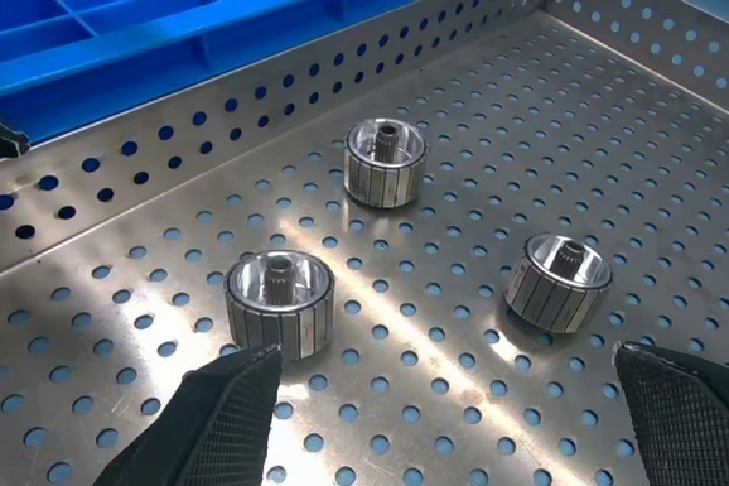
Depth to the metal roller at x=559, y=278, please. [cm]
18.9 cm.

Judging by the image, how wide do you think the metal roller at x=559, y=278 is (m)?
0.034 m.

